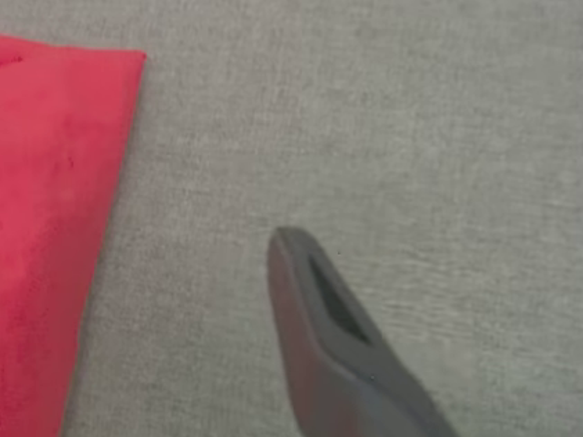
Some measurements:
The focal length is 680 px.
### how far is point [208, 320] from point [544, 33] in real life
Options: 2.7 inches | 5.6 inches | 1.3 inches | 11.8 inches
5.6 inches

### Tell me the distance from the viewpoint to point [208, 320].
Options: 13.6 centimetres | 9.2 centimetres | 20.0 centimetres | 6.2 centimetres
20.0 centimetres

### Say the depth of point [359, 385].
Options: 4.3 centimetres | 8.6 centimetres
8.6 centimetres

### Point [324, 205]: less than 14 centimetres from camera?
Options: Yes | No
No

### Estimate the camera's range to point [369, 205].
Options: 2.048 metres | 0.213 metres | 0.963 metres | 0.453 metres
0.213 metres

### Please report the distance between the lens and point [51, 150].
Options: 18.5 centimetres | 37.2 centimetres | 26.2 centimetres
18.5 centimetres

